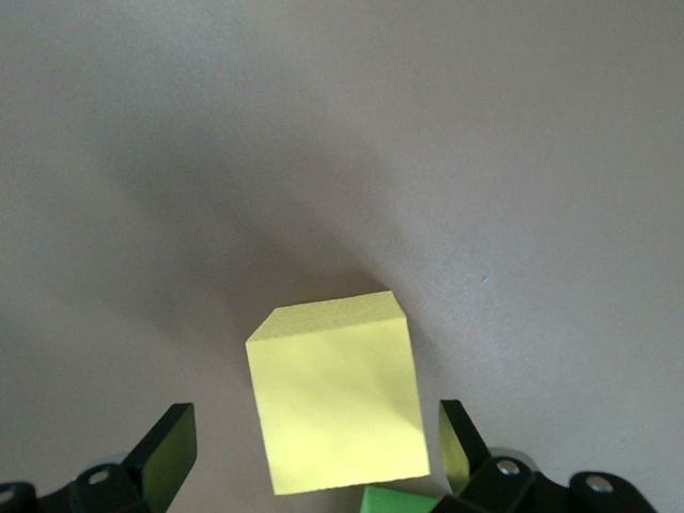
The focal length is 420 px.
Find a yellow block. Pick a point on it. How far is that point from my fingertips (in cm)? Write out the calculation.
Where the fingertips would meet: pixel (317, 408), depth ≈ 16.4 cm
Yellow block: pixel (331, 362), depth ≈ 15.3 cm
Ahead = object depth − fingertip depth = 15.3 − 16.4 = -1.1 cm
Right of the fingertips ≈ 0.6 cm
Down from the fingertips ≈ -2.1 cm
Straight-line distance = √(ahead² + right² + down²) = √((-1.1)² + 0.6² + (-2.1)²) = 2.4 cm
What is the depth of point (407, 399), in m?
0.152
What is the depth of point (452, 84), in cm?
19.8
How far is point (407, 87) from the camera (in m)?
0.198
